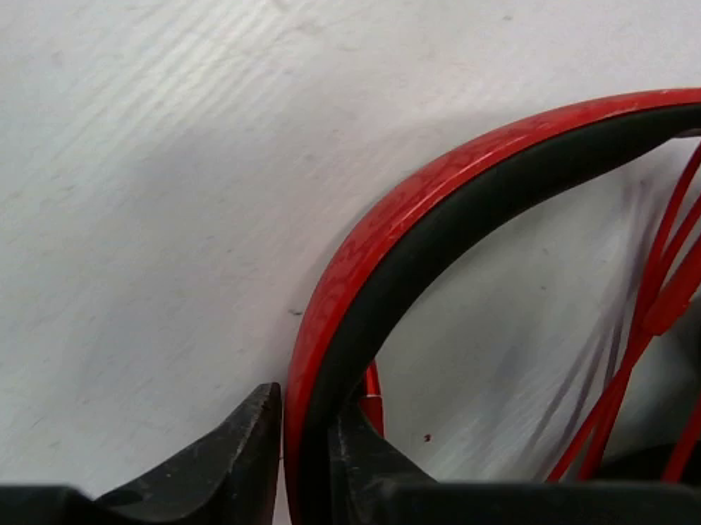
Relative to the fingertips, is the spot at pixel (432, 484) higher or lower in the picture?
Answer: lower
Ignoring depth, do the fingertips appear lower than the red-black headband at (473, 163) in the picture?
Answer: yes
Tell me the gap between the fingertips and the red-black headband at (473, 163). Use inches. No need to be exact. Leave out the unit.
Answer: 3
